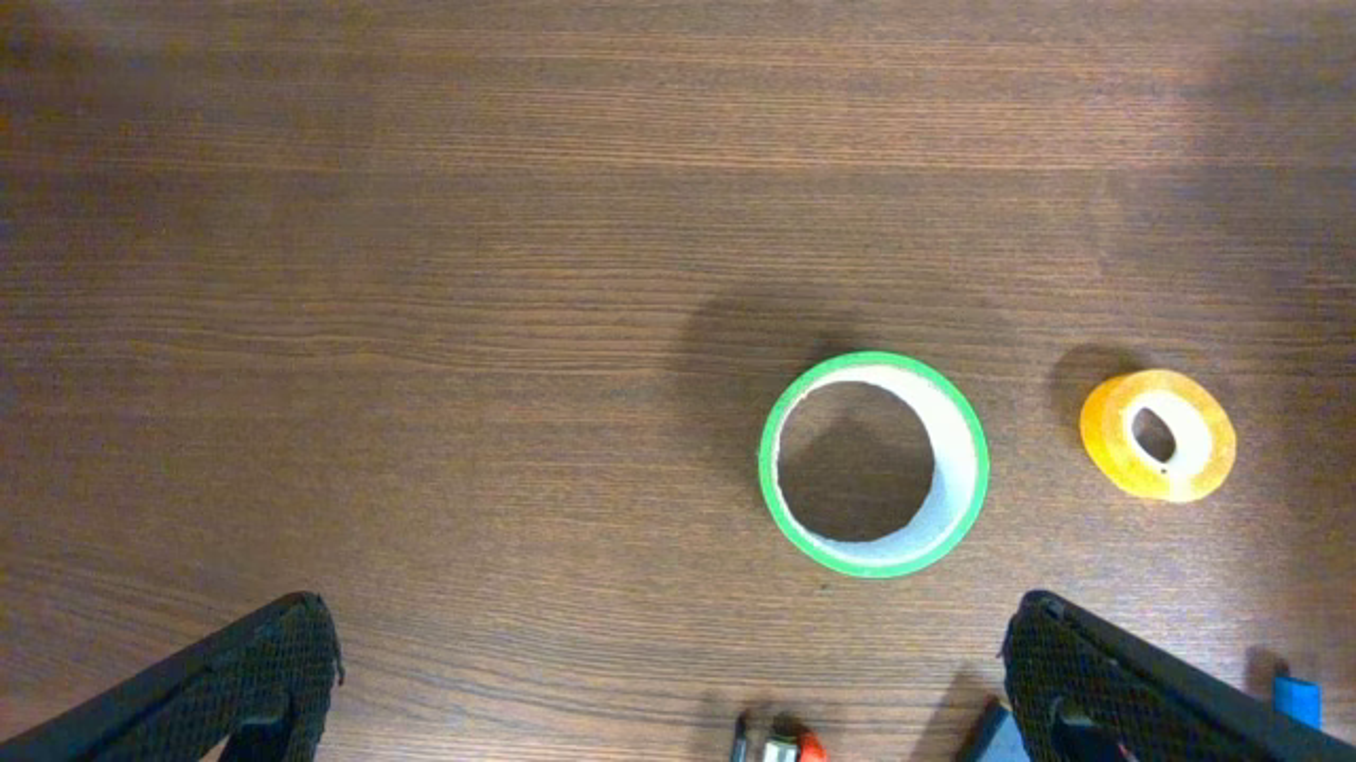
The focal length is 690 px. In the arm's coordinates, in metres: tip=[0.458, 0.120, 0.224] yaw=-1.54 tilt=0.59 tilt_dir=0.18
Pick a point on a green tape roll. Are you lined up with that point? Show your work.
Green tape roll: at (893, 557)
Spot straight below the gripper: (726, 518)
Offset right in the image ≈ 0.067 m
Offset up in the image ≈ -0.011 m
Image right, in the arm's axes = (cos(yaw), sin(yaw)) = (cos(-1.54), sin(-1.54)) = (0.031, -1.000)
Image up, in the arm's axes = (-sin(yaw), cos(yaw)) = (1.000, 0.031)
Move = offset right × image right + offset up × image up = 0.067 × (0.031, -1.000) + (-0.011) × (1.000, 0.031) = (-0.009, -0.067) m
New position = tip + move = (0.458, 0.120) + (-0.009, -0.067) = (0.449, 0.053) m
Distance to move = √((-0.009)² + (-0.067)²) = 0.068 m
Lined up (within 0.02 m)? 0.068 ≥ 0.02, so no
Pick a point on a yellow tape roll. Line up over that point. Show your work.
Yellow tape roll: at (1174, 479)
Spot straight below the gripper: (726, 518)
Offset right in the image ≈ 0.193 m
Offset up in the image ≈ 0.020 m
Image right, in the arm's axes = (cos(yaw), sin(yaw)) = (cos(-1.54), sin(-1.54)) = (0.031, -1.000)
Image up, in the arm's axes = (-sin(yaw), cos(yaw)) = (1.000, 0.031)
Move = offset right × image right + offset up × image up = 0.193 × (0.031, -1.000) + 0.020 × (1.000, 0.031) = (0.026, -0.192) m
New position = tip + move = (0.458, 0.120) + (0.026, -0.192) = (0.484, -0.072) m
Distance to move = √(0.026² + (-0.192)²) = 0.194 m
Lined up before the move (within 0.02 m)? 0.194 ≥ 0.02, so no
